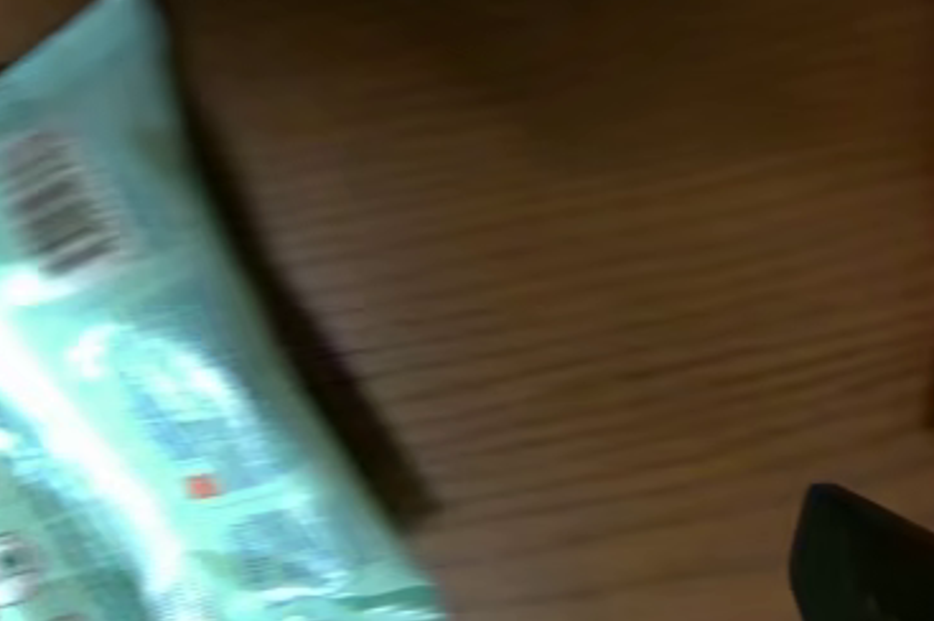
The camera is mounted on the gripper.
Prompt: If a crop mistakenly cut the barcode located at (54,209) out of the photo, which half was kept, right or left?
Response: right

Prompt: Which side of the barcode do I nudge, left or right, so it ends up farther from the middle of the image?
Response: right

